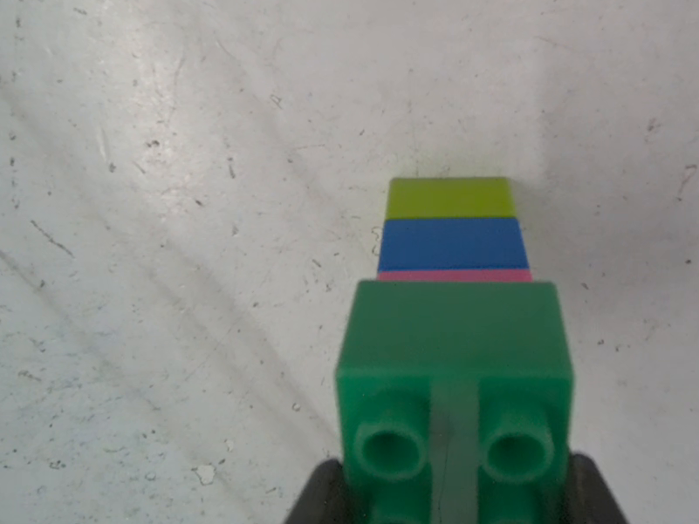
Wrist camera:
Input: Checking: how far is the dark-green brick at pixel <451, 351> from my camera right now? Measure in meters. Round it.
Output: 0.09 meters.
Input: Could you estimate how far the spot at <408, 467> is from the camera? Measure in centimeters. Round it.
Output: 9 centimeters.
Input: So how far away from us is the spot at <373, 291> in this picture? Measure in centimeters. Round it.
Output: 10 centimeters.
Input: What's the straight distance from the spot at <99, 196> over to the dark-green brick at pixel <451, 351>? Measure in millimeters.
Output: 115 millimeters.
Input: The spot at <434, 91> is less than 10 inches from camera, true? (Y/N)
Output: Y.
